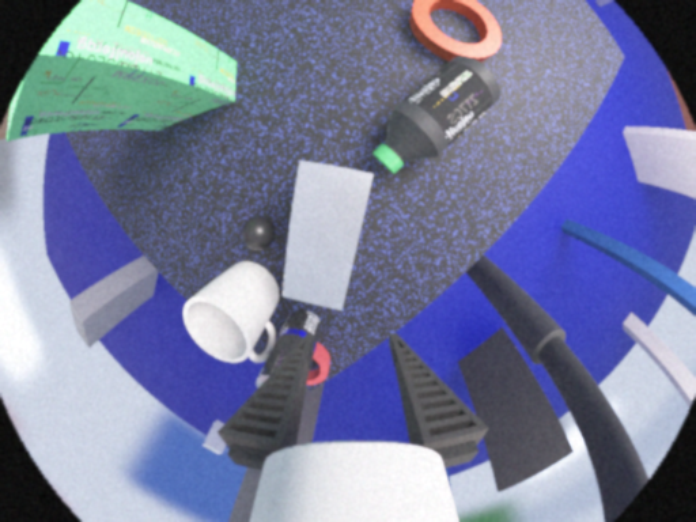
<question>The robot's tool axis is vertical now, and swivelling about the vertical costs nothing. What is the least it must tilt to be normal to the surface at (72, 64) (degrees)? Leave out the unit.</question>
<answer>90</answer>
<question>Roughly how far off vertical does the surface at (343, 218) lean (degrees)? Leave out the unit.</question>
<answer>90</answer>
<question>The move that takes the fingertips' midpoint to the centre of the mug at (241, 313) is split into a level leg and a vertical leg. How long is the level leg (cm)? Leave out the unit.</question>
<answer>17.3</answer>
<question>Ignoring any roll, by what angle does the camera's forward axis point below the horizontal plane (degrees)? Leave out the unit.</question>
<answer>67</answer>
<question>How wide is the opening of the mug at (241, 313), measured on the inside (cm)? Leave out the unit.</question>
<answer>8.5</answer>
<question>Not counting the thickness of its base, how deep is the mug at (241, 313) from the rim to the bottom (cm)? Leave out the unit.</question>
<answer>10.1</answer>
